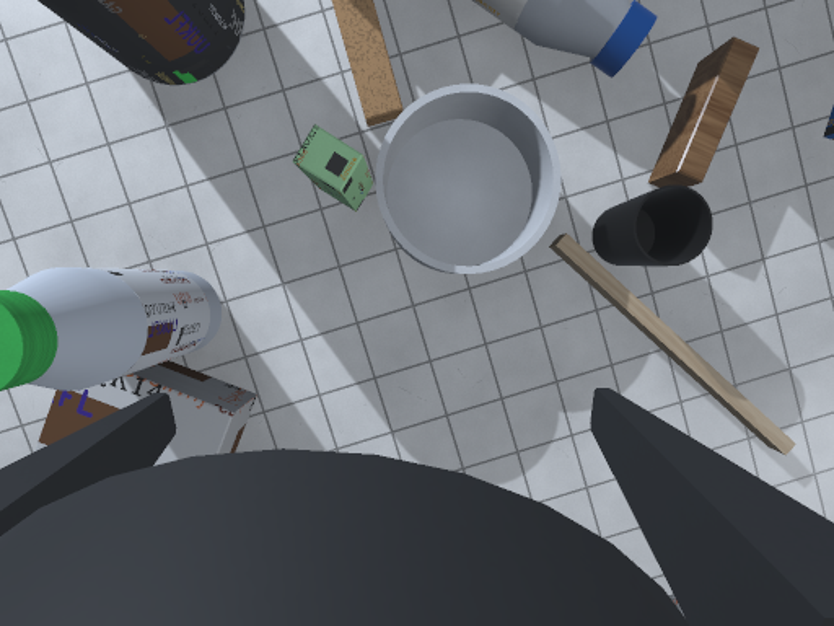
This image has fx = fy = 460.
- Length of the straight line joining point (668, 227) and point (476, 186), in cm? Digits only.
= 10
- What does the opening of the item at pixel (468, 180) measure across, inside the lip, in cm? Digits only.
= 8
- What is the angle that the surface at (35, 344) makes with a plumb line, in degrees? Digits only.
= 0
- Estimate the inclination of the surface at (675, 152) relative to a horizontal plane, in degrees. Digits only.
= 90
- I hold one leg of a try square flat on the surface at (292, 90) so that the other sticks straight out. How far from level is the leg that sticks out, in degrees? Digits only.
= 90
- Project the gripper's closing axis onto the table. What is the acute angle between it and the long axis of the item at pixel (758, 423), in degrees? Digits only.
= 42
